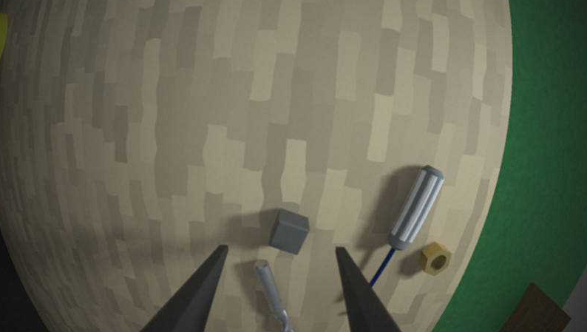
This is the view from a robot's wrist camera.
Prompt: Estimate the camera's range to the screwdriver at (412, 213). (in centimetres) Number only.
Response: 15.8

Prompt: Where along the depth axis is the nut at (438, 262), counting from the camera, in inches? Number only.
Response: 7.2

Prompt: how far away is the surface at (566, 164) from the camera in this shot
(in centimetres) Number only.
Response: 107.0

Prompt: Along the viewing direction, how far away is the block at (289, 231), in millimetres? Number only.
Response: 155

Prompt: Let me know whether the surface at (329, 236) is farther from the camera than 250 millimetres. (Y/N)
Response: N

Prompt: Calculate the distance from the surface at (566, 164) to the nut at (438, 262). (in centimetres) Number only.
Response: 226.0

